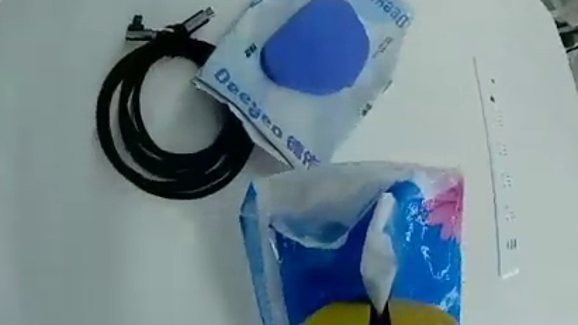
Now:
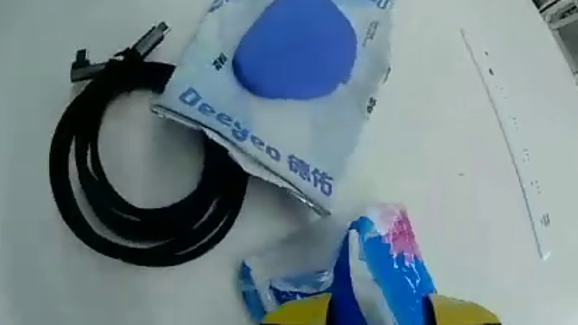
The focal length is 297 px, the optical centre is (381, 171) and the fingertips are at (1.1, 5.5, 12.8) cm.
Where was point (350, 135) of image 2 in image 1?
[343, 130]
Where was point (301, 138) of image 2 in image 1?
[302, 125]
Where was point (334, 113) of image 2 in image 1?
[333, 110]
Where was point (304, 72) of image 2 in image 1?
[317, 71]
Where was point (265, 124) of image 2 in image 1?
[276, 108]
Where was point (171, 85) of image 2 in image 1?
[209, 63]
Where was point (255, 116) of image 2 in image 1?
[269, 99]
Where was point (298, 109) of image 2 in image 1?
[306, 101]
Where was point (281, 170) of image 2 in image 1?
[281, 146]
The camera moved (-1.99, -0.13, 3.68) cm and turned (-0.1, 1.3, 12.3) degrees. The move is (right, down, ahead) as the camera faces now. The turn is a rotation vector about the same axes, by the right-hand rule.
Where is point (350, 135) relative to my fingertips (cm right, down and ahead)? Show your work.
In image 1: (343, 130)
Lens distortion: small
Without the rotation = (343, 130) rotated by (0.1, -1.3, -12.3) degrees = (328, 139)
Parallax in x = 328 - 350 = -22 px
Pixels from centre = 328 - 381 = -53 px
Depth = (focal length × move right - pixels from centre × move ahead) / parallax = (297 × (-1.99) - (-53) × 3.68) / (-22) = (-591.03 - (-195.04)) / (-22) = -395.99 / (-22) = 18.0 cm
Right of the camera = (x - centre x) × depth / focal length = (350 - 381) × 18.0 / 297 = -1.9 cm
Down from the camera = (y - centre y) × depth / focal length = (135 - 171) × 18.0 / 297 = -2.2 cm
Offset = (right, down, depth) - fingertips = (-1.9, -2.2, 18.0) - (1.1, 5.5, 12.8) = (-3.0, -7.7, 5.2) cm
Between the fingers? no
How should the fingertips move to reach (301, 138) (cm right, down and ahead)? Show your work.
In image 1: (302, 125)
Lens distortion: too large to triangulate
Depth by eye ≈ 15.6 cm
Right of the camera = (x - centre x) × depth / focal length = (301 - 381) × 15.6 / 297 = -4.2 cm
Down from the camera = (y - centre y) × depth / focal length = (138 - 171) × 15.6 / 297 = -1.7 cm
Offset = (right, down, depth) - fingertips = (-4.2, -1.7, 15.6) - (1.1, 5.5, 12.8) = (-5.3, -7.2, 2.8) cm
Between the fingers? no
